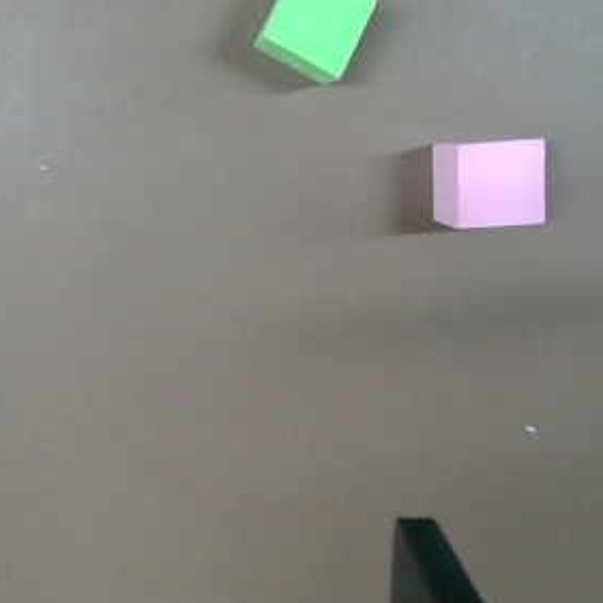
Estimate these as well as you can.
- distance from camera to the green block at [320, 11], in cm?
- about 55.9 cm
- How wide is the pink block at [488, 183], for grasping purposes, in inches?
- about 3.0 in
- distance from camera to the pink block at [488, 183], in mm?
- about 577 mm
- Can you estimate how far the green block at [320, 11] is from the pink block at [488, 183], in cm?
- about 16.6 cm
